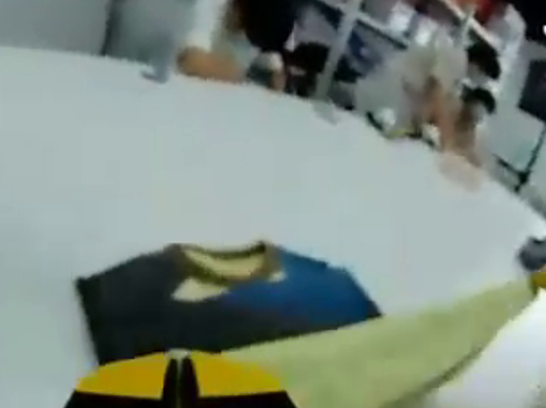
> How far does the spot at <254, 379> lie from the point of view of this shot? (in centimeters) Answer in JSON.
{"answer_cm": 9.2}
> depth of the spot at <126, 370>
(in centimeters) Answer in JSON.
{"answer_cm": 8.9}
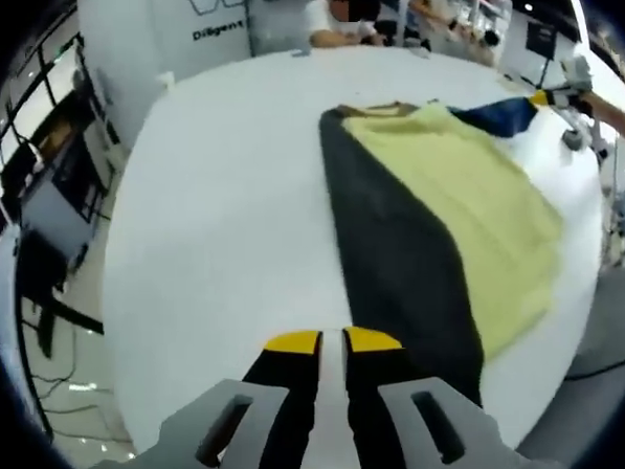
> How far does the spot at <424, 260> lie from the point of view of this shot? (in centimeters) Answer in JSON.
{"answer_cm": 18.3}
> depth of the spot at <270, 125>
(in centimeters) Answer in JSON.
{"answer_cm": 32.2}
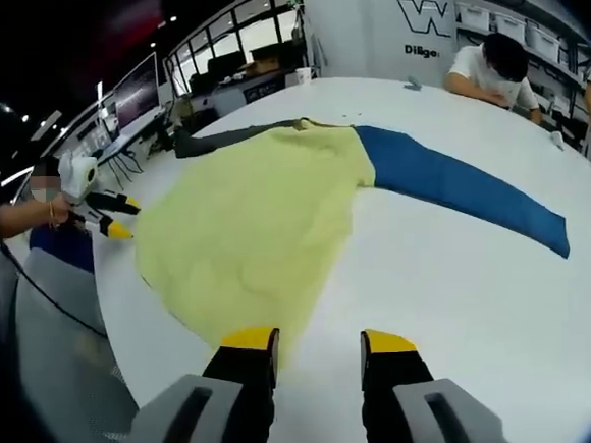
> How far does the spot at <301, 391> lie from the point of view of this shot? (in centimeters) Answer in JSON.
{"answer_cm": 11.6}
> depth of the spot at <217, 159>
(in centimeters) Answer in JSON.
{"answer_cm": 40.0}
